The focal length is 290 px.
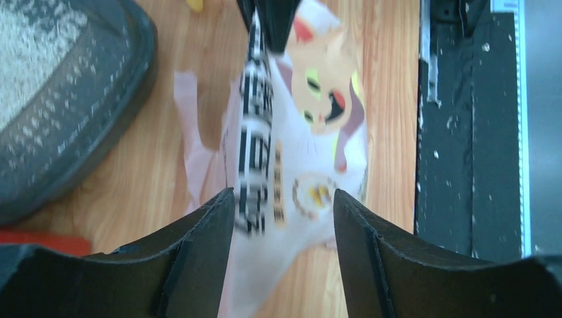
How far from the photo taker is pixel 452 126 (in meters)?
0.34

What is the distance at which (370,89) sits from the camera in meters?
0.34

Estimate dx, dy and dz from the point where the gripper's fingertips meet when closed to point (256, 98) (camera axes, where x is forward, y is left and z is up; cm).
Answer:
(1.3, 1.5, 5.3)

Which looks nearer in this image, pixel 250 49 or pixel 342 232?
pixel 342 232

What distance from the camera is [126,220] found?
0.32 m

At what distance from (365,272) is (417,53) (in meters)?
0.34

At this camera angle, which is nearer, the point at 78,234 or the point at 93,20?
the point at 93,20

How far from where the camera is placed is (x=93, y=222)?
0.31 meters

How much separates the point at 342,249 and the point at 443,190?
25.5 centimetres

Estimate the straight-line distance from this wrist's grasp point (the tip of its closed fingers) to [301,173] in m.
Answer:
0.05

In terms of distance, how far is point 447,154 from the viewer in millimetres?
331

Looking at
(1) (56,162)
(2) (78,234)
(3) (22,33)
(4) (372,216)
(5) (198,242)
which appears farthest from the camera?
(3) (22,33)

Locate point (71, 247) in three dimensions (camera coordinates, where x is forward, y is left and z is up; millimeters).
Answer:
(267, 202, -81)

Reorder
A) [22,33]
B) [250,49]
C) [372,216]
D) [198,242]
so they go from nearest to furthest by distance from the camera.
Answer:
[198,242] → [372,216] → [250,49] → [22,33]

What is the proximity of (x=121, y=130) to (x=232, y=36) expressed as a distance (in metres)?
0.17

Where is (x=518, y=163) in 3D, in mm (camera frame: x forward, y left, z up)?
(329, -270, -3)

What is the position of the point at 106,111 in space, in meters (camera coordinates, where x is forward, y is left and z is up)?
(0.261, 0.165, 0.046)

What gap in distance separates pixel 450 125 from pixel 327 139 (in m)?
0.20

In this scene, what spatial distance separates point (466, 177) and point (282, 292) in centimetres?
24.5

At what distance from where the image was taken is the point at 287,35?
0.613 ft

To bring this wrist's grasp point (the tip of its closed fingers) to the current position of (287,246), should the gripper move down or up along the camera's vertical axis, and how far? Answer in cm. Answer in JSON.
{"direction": "down", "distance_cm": 3.4}

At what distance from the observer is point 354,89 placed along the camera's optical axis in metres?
0.24

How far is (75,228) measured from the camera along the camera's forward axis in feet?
1.03

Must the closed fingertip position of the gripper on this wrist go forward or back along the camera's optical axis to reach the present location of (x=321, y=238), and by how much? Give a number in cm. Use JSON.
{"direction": "forward", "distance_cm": 4.6}

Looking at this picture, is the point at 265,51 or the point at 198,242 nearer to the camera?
the point at 198,242

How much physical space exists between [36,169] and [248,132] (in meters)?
0.22

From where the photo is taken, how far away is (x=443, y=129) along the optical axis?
13.24 inches
